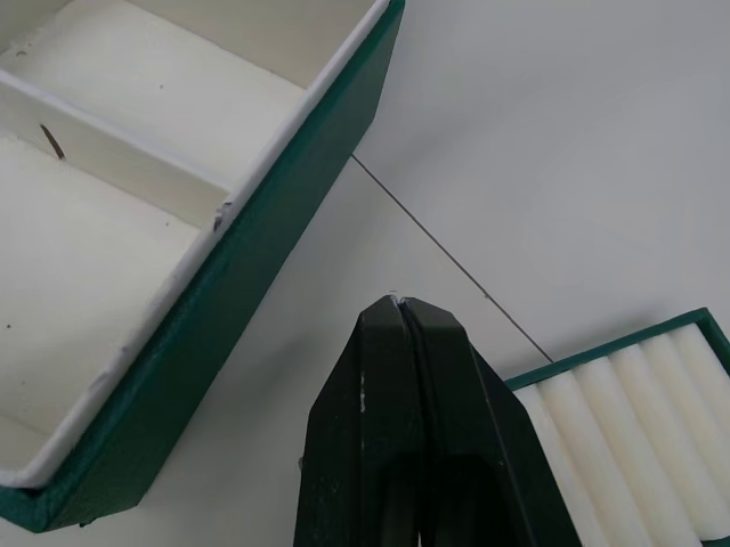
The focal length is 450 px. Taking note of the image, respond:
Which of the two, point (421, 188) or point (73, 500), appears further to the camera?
point (421, 188)

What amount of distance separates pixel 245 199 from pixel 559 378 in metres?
0.12

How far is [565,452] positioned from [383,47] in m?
0.14

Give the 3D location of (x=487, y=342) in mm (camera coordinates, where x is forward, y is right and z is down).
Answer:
(168, 47, 26)

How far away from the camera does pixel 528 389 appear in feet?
0.48

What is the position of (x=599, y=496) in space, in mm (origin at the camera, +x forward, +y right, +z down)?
(133, 72, 68)

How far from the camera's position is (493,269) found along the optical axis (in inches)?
7.14

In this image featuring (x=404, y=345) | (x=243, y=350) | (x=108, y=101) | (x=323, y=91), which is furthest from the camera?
(x=108, y=101)

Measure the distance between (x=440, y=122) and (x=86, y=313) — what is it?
6.32 inches

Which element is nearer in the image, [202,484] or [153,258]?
[202,484]

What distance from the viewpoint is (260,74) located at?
0.628ft

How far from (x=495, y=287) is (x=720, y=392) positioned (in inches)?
3.39

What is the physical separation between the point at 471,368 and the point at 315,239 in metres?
0.11

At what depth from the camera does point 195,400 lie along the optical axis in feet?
0.44

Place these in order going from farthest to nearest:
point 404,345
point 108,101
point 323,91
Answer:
point 108,101
point 323,91
point 404,345

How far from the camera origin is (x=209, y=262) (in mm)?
97

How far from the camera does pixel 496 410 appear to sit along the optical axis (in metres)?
0.06

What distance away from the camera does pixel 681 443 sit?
0.14m

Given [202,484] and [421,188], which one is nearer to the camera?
[202,484]

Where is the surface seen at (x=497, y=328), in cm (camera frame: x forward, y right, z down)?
(17.1, 5.2, 2.2)

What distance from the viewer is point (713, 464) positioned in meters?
0.14

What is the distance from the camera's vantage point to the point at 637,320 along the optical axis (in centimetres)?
18.2

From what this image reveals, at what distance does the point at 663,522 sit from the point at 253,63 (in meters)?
0.23
